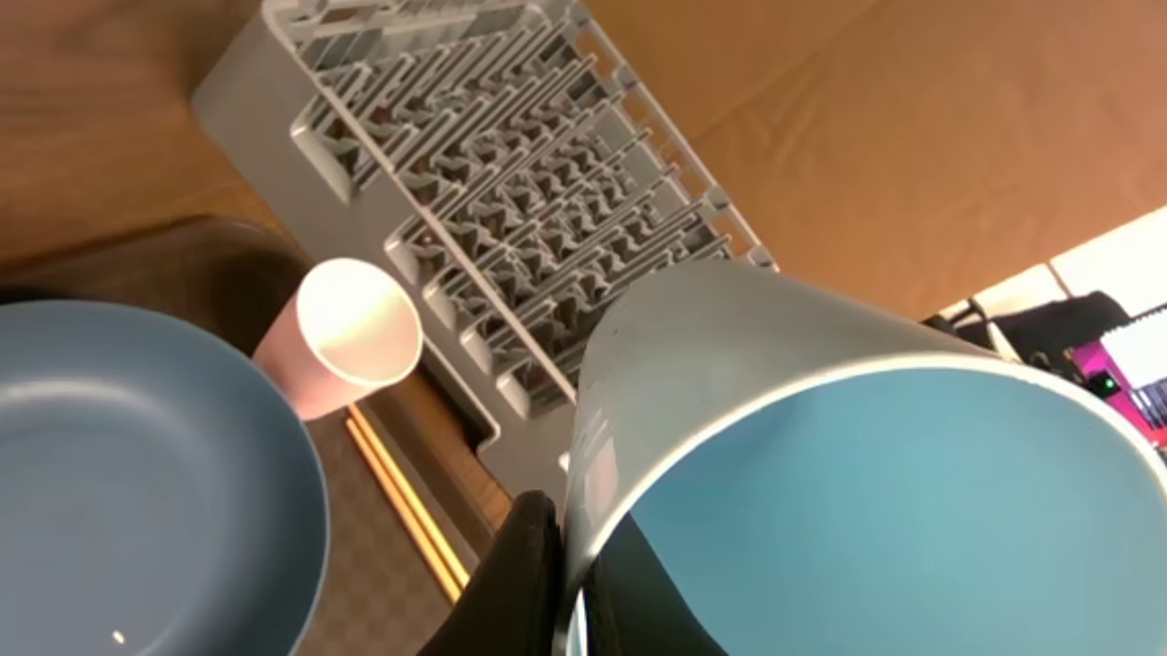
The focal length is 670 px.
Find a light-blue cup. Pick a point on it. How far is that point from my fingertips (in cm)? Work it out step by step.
Where the fingertips would meet: pixel (561, 523), depth ≈ 9.5 cm
Light-blue cup: pixel (872, 472), depth ≈ 13.1 cm
Ahead = object depth − fingertip depth = 13.1 − 9.5 = 3.6 cm
Right of the fingertips ≈ 6.1 cm
Down from the fingertips ≈ 0.3 cm
Straight-line distance = √(ahead² + right² + down²) = √(3.6² + 6.1² + 0.3²) = 7.1 cm
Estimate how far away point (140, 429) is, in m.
0.333
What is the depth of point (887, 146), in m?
0.880
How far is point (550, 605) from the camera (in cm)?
7.2
